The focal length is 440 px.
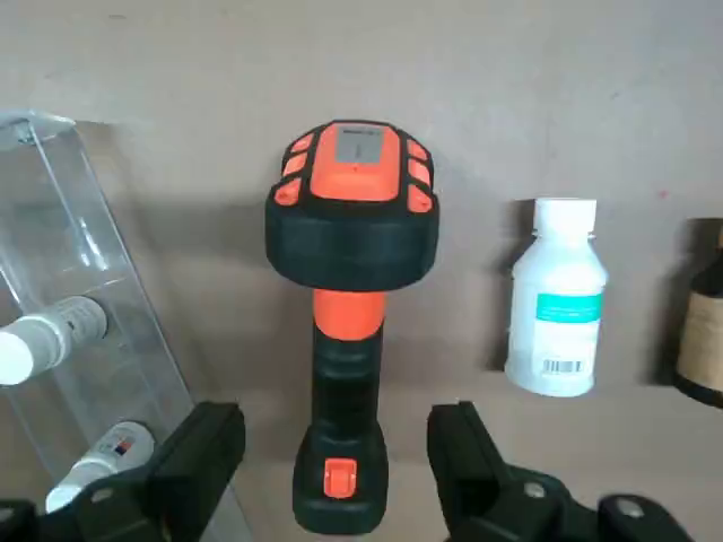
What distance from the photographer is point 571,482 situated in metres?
0.28

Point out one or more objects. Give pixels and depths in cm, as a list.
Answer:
- white bottle [554,298]: 21.3 cm
- amber-brown bottle [706,328]: 22.9 cm
- barcode scanner [351,272]: 15.7 cm

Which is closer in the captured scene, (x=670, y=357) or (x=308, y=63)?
(x=308, y=63)

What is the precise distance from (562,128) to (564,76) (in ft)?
0.09

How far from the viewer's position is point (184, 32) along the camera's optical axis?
0.730 feet

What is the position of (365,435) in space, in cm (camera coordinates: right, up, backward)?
(0.0, -7.3, -20.0)

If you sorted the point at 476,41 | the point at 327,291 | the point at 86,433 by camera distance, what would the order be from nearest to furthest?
1. the point at 327,291
2. the point at 476,41
3. the point at 86,433

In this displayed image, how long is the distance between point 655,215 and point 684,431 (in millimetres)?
142

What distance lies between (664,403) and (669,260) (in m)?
0.09

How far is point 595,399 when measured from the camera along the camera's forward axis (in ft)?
0.89

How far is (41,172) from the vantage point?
239 millimetres

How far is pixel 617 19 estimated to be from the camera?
0.721 feet

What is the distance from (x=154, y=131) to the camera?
0.23 meters

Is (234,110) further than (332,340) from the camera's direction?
Yes

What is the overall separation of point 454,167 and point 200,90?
0.14 meters

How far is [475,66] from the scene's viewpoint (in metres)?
0.23

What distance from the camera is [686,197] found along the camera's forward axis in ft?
0.79

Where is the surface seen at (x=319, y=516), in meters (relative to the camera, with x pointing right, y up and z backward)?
(-0.021, -0.110, -0.198)
